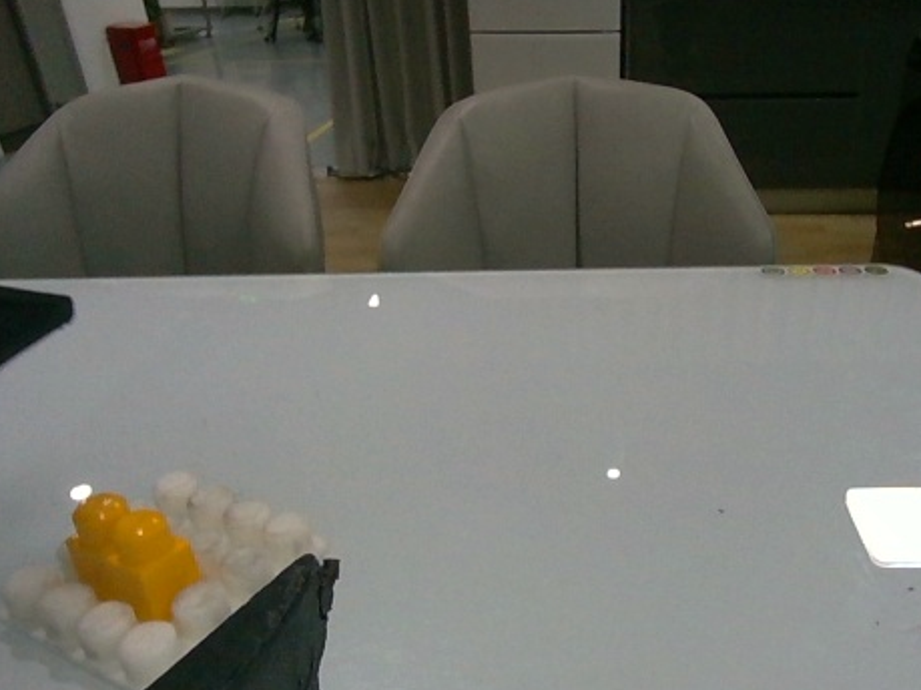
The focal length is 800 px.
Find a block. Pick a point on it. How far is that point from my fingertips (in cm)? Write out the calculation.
Where the fingertips would meet: at (623, 564), depth ≈ 10.0 cm
Block: at (129, 552), depth ≈ 41.0 cm
Forward = object depth - fingertip depth = 41.0 - 10.0 = 31.0 cm
Right of the fingertips ≈ -23.1 cm
Down from the fingertips ≈ 6.4 cm
Total distance = √(forward² + right² + down²) = √(31.0² + (-23.1)² + 6.4²) = 39.2 cm
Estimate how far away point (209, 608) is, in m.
0.413
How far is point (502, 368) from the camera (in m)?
0.699
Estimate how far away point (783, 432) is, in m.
0.606
